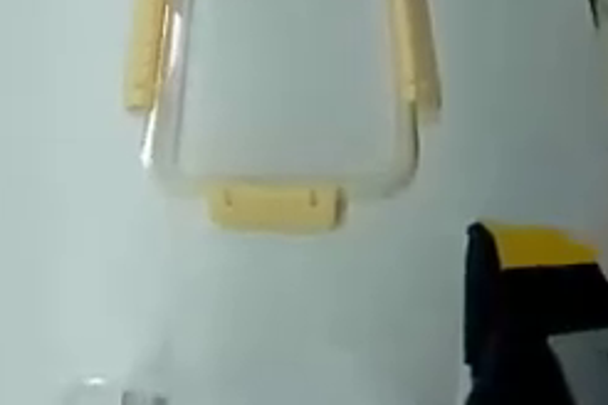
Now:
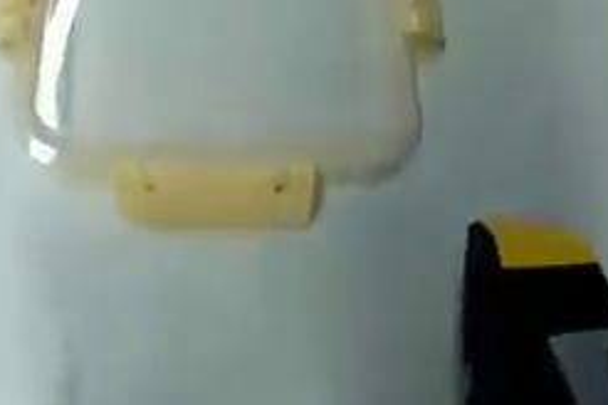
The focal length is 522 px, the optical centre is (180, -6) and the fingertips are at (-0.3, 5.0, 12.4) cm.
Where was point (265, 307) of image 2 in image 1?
[302, 284]
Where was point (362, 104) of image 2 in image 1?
[376, 147]
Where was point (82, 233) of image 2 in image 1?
[180, 235]
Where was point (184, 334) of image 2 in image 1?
[245, 303]
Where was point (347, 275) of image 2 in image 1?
[360, 262]
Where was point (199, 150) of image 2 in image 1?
[261, 178]
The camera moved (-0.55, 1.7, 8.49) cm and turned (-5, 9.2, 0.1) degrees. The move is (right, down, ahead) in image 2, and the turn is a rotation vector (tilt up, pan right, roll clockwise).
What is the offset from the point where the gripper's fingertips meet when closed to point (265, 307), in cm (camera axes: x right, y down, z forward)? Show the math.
Same point in image 1: (302, 284)
Lens distortion: too large to triangulate
Estimated depth ≈ 14.3 cm
Right of the camera ≈ 2.7 cm
Down from the camera ≈ 10.0 cm
From the fingertips = (right, down, depth) − fingertips = (2.7, 10.0, 14.3) − (-0.3, 5.0, 12.4) = (3.0, 5.0, 1.9) cm
Between the fingers? no
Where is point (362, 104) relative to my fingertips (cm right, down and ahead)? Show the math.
Same point in image 1: (376, 147)
Lens distortion: too large to triangulate
Estimated depth ≈ 17.0 cm
Right of the camera ≈ 6.3 cm
Down from the camera ≈ 3.8 cm
From the fingertips = (right, down, depth) − fingertips = (6.3, 3.8, 17.0) − (-0.3, 5.0, 12.4) = (6.6, -1.2, 4.6) cm
Between the fingers? no
